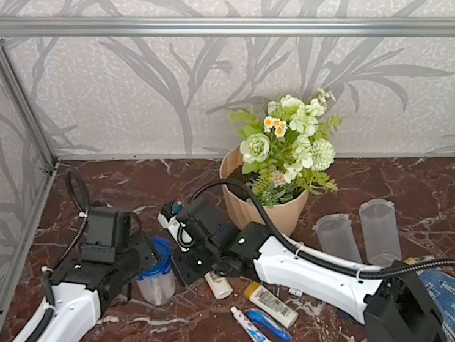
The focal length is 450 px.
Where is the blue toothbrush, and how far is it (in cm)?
(255, 316), 92.7 cm
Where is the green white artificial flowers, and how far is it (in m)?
(285, 153), 0.860 m
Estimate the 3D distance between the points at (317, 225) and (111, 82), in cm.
60.2
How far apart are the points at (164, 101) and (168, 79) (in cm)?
6.4
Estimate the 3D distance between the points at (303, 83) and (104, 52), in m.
0.476
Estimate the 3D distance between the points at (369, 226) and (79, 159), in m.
0.786
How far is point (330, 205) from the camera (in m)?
1.133
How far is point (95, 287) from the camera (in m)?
0.581
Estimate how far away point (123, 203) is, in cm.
114.7
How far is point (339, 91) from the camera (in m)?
1.122
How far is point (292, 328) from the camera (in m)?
0.924
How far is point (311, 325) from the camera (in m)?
0.927
